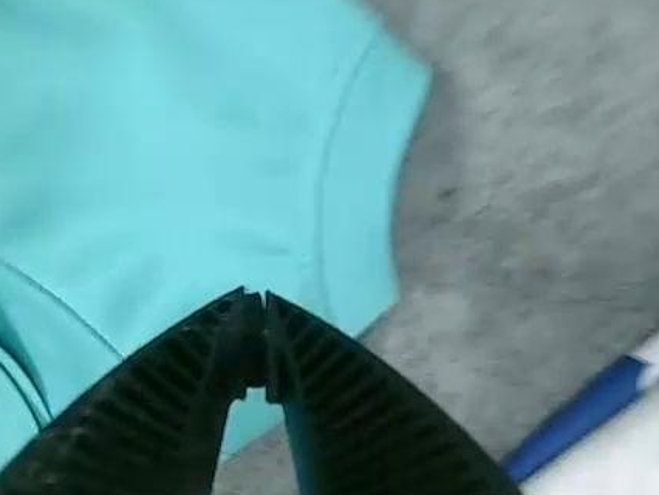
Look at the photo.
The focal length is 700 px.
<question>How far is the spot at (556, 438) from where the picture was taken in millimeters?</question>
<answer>232 mm</answer>
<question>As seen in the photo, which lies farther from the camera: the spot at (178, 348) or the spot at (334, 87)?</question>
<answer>the spot at (334, 87)</answer>
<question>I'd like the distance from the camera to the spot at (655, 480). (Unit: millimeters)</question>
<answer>207 mm</answer>
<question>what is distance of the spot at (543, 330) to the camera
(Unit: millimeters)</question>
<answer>229 mm</answer>
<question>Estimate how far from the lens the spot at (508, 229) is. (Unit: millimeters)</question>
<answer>215 mm</answer>
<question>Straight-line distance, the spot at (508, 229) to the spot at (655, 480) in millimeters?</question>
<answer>82 mm</answer>
